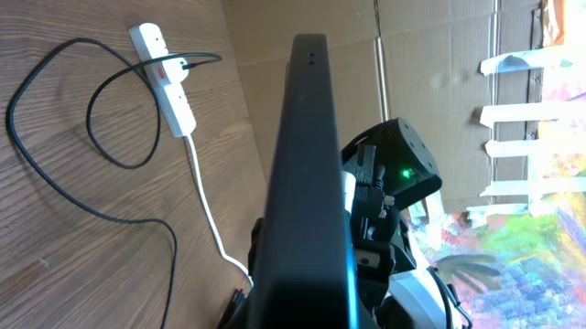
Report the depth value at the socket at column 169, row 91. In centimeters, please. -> 54.9 cm
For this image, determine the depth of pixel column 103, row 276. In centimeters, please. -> 39.4 cm
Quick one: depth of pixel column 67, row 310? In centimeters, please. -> 34.3 cm
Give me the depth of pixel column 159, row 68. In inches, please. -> 20.0 in
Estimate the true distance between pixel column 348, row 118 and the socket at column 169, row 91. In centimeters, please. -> 56.0 cm
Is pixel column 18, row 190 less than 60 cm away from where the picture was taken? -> yes
